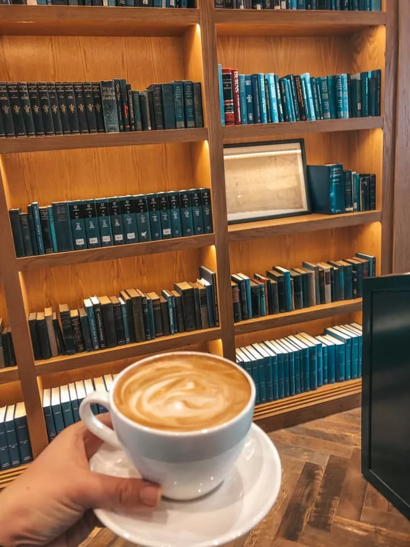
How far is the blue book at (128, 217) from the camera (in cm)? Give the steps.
Edge pixels: (126, 196), (131, 243)
True size: about 21.5 cm
Size in the image = sqrt((131 - 126)^2 + (243 - 196)^2) = 47 px
Focal length: about 430 px
Depth = focal length * true size / size in the image = 430 * 21.5 / 47 = 196.7 cm
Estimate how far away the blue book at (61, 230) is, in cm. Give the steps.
Edge pixels: (59, 202), (65, 251)
True size: about 21.7 cm
Size in the image = sqrt((65 - 59)^2 + (251 - 202)^2) = 49 px
Depth = focal length * true size / size in the image = 430 * 21.7 / 49 = 190.4 cm
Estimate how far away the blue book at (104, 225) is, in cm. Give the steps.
Edge pixels: (101, 198), (108, 246)
True size: about 21.6 cm
Size in the image = sqrt((108 - 101)^2 + (246 - 198)^2) = 49 px
Depth = focal length * true size / size in the image = 430 * 21.6 / 49 = 189.6 cm
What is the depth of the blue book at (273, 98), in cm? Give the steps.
Edge pixels: (270, 73), (275, 123)
True size: about 24.4 cm
Size in the image = sqrt((275 - 270)^2 + (123 - 73)^2) = 50 px
Depth = focal length * true size / size in the image = 430 * 24.4 / 50 = 209.8 cm
